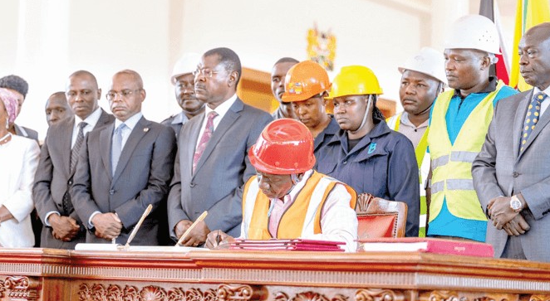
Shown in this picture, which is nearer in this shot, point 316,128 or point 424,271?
point 424,271

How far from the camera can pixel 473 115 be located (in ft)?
28.5

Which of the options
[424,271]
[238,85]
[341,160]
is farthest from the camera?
[238,85]

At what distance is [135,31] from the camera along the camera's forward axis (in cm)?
1787

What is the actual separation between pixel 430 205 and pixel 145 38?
9.61 metres

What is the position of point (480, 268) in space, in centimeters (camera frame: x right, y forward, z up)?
(60, 488, -35)

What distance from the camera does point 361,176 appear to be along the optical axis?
8529 mm

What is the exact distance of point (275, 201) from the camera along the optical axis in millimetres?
6509

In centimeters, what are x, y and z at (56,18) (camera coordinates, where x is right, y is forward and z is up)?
(-213, 1613, 128)

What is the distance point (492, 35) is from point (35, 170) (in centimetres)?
328

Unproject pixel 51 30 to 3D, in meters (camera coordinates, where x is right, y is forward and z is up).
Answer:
(-2.16, 16.00, 1.16)

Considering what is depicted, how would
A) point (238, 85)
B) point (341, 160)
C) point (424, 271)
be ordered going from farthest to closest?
point (238, 85) → point (341, 160) → point (424, 271)

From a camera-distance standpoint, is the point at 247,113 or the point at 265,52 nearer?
the point at 247,113

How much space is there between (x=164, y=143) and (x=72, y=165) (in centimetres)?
77

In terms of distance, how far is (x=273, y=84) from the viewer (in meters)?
11.1

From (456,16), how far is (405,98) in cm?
793

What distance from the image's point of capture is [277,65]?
11176mm

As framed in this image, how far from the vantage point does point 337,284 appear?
482cm

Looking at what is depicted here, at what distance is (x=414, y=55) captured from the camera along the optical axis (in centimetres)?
1070

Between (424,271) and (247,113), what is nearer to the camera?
(424,271)

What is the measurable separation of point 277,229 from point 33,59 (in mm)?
9549

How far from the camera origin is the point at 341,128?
29.1 feet

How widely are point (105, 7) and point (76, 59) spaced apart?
2.97ft
